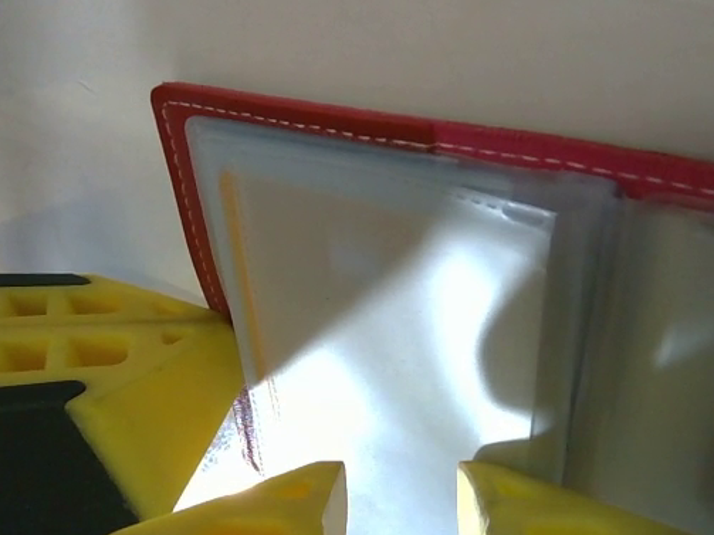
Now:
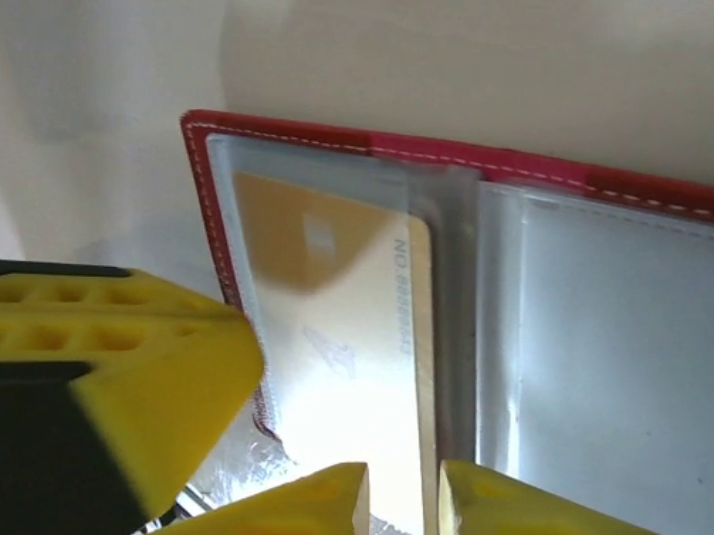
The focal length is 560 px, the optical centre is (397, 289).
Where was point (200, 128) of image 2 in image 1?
[179, 107]
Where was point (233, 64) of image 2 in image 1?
[235, 17]
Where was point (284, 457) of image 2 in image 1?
hidden
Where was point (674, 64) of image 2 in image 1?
out of view
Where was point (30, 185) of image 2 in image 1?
out of view
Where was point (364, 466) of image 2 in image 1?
on the gripper
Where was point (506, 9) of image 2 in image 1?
out of view
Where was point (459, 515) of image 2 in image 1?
on the gripper
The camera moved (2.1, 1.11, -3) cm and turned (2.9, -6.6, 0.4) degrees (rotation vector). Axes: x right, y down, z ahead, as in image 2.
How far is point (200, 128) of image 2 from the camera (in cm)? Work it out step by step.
Same point in image 1: (179, 107)
Lens distortion: small
Corrected for the turn = (179, 107) rotated by (-2.9, 6.6, -0.4) degrees = (252, 145)
Disparity in x = 252 - 200 = 52 px
Pixels from centre = 252 - 397 = -145 px
Depth = (focal length × move right - pixels from centre × move ahead) / disparity = (560 × 2.1 - (-145) × (-3)) / 52 = (1176 - 435) / 52 = 741 / 52 = 14.2 cm
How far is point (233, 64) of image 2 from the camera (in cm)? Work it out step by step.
Same point in image 1: (235, 17)
Lens distortion: small
Corrected for the turn = (235, 17) rotated by (-2.9, 6.6, -0.4) degrees = (304, 59)
Disparity in x = 304 - 233 = 71 px
Pixels from centre = 304 - 397 = -93 px
Depth = (focal length × move right - pixels from centre × move ahead) / disparity = (560 × 2.1 - (-93) × (-3)) / 71 = (1176 - 279) / 71 = 897 / 71 = 12.6 cm
